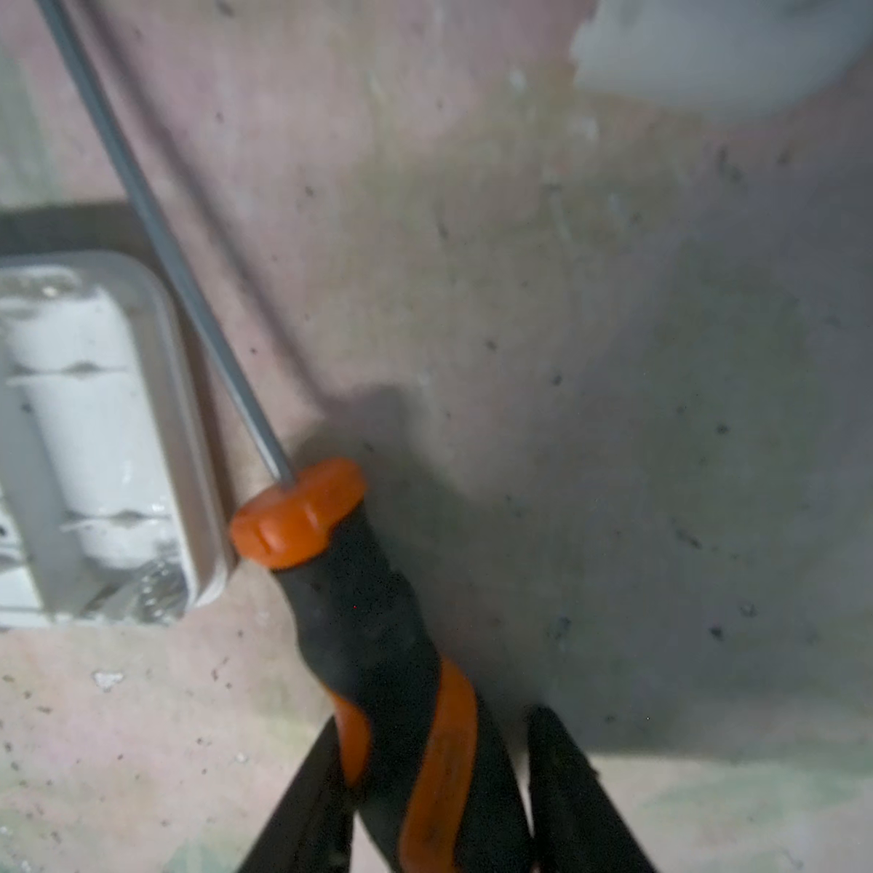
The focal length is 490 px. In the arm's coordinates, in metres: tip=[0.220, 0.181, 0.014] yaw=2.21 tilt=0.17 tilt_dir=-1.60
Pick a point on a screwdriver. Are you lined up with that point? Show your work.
Screwdriver: pixel (424, 759)
Where the gripper would land: (429, 738)
Offset right in the image ≈ 0.002 m
Offset up in the image ≈ 0.013 m (measured in the arm's xy plane; from this camera angle, the point appears below the landing spot)
Image right, in the arm's axes = (cos(yaw), sin(yaw)) = (cos(2.21), sin(2.21)) = (-0.597, 0.803)
Image up, in the arm's axes = (-sin(yaw), cos(yaw)) = (-0.803, -0.597)
Move = offset right × image right + offset up × image up = 0.002 × (-0.597, 0.803) + 0.013 × (-0.803, -0.597) = (-0.012, -0.006) m
New position = tip + move = (0.220, 0.181) + (-0.012, -0.006) = (0.208, 0.175) m
Length of the move = √((-0.012)² + (-0.006)²) = 0.013 m
Lined up (within 0.02 m)? 0.013 < 0.02, so yes
